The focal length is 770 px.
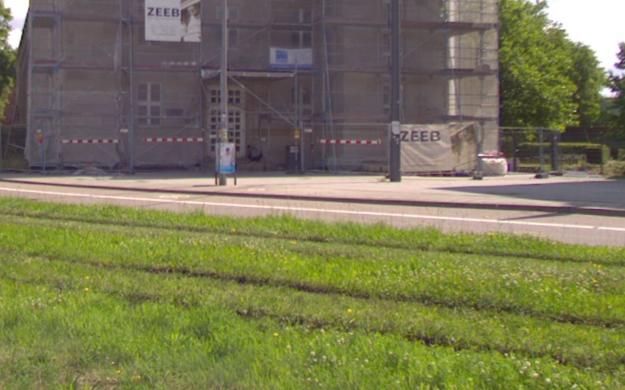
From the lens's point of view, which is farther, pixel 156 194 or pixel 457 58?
pixel 457 58

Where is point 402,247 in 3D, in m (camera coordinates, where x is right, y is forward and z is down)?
(1.16, 11.09, 0.67)

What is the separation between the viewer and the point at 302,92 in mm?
35939

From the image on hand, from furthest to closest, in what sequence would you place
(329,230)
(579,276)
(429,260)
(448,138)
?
1. (448,138)
2. (329,230)
3. (429,260)
4. (579,276)

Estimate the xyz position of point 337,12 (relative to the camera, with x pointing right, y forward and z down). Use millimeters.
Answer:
(1067, 35225, -8022)

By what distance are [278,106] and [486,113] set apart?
9173 millimetres

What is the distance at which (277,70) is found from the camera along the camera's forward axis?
110ft

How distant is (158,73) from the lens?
104ft

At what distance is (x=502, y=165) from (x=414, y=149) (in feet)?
19.8

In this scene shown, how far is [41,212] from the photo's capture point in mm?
14707

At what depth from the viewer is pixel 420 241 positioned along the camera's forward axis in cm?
1131

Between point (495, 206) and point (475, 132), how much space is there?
46.5 ft

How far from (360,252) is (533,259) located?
2.04m

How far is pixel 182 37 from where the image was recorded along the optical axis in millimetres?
31618

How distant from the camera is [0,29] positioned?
54.7m

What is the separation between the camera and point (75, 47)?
31.3m

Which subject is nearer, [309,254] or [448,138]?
[309,254]

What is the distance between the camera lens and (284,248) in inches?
377

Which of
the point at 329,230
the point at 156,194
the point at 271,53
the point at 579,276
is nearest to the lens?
the point at 579,276

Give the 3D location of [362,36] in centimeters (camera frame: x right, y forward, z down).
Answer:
(215, 3494, -687)

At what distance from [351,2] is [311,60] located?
10.7ft

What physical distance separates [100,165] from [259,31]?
9245 mm

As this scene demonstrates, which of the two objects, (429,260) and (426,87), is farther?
(426,87)
